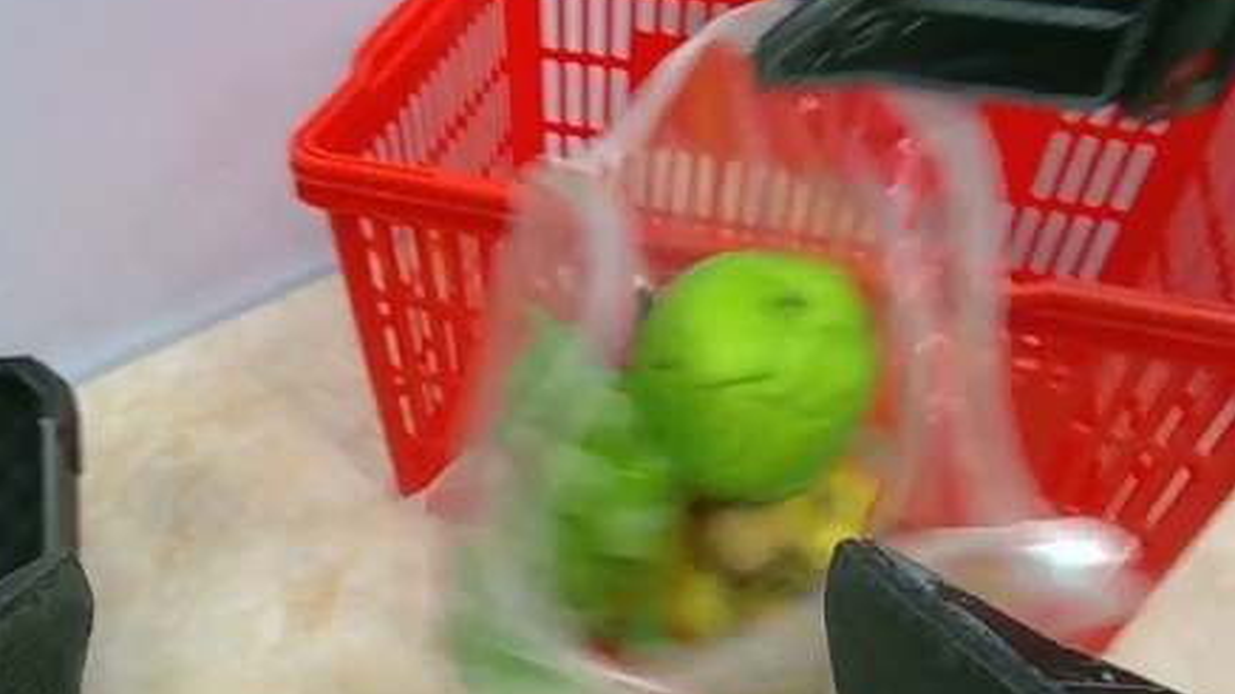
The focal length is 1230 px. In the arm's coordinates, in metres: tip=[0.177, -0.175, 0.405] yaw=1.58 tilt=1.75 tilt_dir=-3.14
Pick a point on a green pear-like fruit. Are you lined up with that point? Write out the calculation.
Green pear-like fruit: at (757, 341)
Going straight down, the gripper lands: below the picture
Error right in the picture ≈ 0.069 m
Error up in the picture ≈ 0.138 m
Picture right, in the arm's axes = (cos(yaw), sin(yaw)) = (cos(1.58), sin(1.58)) = (-0.009, 1.000)
Picture up, in the arm's axes = (-sin(yaw), cos(yaw)) = (-1.000, -0.009)
Move = error right × picture right + error up × picture up = 0.069 × (-0.009, 1.000) + 0.138 × (-1.000, -0.009) = (-0.139, 0.068) m
New position = tip + move = (0.177, -0.175) + (-0.139, 0.068) = (0.038, -0.107) m
Length of the move = √((-0.139)² + 0.068²) = 0.155 m
Lined up (within 0.02 m)? 0.155 ≥ 0.02, so no
